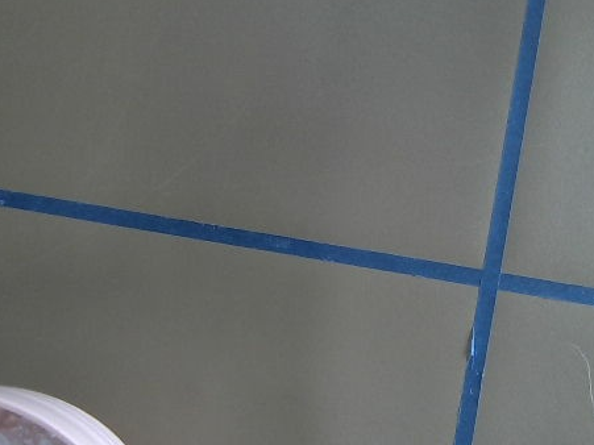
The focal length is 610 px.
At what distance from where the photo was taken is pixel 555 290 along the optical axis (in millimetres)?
341

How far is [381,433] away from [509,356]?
86 mm

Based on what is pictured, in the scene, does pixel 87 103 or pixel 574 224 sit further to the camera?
pixel 87 103

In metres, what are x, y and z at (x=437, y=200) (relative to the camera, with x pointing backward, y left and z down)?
(-0.348, -0.081, -0.013)

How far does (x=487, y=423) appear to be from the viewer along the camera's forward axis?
342 mm

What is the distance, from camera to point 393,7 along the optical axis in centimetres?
35.3

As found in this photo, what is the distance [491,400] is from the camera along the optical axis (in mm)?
343

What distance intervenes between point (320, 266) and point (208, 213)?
2.85 inches

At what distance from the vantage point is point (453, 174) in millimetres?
348

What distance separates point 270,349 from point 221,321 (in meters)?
0.033

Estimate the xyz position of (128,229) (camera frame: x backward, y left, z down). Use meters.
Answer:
(-0.364, 0.099, 0.004)

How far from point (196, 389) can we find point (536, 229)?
8.54 inches

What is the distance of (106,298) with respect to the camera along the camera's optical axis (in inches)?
14.34

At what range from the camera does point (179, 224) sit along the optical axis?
1.185 ft

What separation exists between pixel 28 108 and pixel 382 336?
24.9 centimetres

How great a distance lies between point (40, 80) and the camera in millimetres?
372

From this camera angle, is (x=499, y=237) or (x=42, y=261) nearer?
(x=499, y=237)

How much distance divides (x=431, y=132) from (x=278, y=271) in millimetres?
120

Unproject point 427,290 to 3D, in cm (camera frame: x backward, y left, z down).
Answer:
(-34.7, -7.5, 3.9)

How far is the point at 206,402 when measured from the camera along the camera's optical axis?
357 mm

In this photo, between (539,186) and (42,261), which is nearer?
(539,186)
